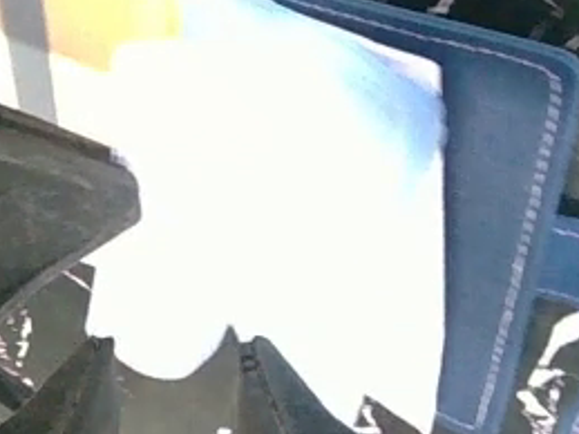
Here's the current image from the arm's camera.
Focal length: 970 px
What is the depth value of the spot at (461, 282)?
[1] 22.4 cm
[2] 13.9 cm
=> 1
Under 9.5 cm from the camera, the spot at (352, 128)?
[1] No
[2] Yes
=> 1
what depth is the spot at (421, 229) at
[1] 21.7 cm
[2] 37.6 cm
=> 1
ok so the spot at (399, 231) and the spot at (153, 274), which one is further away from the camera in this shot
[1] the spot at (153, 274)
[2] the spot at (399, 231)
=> 1
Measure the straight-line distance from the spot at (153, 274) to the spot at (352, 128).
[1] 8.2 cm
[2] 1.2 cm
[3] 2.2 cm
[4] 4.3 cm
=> 1
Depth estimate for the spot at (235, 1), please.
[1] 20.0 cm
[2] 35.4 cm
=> 1
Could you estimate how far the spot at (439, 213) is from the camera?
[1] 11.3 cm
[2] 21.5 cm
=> 2
